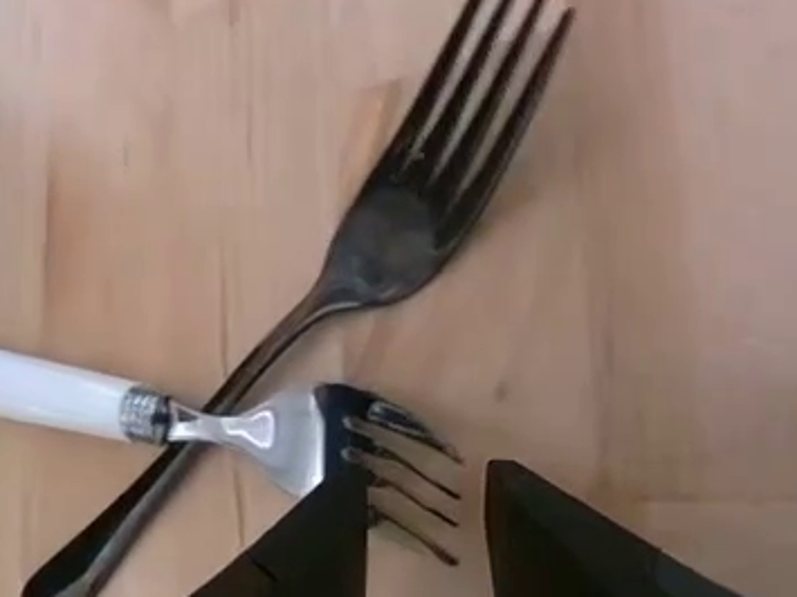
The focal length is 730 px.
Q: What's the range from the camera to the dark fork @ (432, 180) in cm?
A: about 13 cm
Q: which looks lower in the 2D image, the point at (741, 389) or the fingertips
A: the fingertips
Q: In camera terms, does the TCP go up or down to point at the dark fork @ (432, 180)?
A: up
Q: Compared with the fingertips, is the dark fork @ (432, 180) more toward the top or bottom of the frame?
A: top
